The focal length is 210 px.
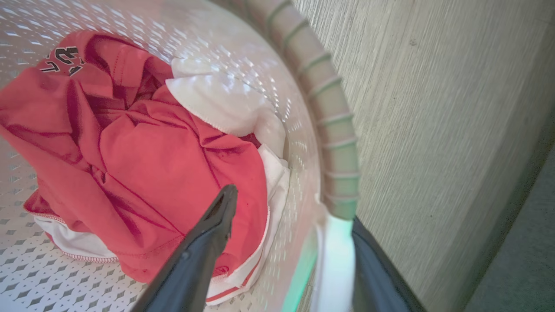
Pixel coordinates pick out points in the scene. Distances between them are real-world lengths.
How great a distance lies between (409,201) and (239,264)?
186 millimetres

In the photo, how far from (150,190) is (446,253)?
1.002ft

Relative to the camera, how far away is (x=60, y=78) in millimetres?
162

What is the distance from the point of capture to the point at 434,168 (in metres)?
0.221

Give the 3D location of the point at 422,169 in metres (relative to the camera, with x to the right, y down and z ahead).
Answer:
(0.154, 0.016, 0.223)

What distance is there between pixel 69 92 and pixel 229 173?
0.472ft

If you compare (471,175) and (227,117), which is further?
(471,175)

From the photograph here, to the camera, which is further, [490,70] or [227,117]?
[490,70]

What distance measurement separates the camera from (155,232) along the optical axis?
16.9cm

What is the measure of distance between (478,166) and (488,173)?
0.54 inches

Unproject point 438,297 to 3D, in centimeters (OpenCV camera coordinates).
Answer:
(18.4, 16.4, 23.6)

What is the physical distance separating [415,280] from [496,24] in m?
0.281

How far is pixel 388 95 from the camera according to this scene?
0.219 meters

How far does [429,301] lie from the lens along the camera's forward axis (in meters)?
0.238

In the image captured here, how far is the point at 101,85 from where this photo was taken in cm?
17.0

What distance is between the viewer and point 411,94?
0.709 ft

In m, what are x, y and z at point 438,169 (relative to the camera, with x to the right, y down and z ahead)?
(0.169, 0.015, 0.221)

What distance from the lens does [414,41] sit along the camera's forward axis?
0.210 m

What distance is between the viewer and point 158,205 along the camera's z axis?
0.173m

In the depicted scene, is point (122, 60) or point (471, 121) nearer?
point (122, 60)

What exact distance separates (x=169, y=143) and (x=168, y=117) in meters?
0.022
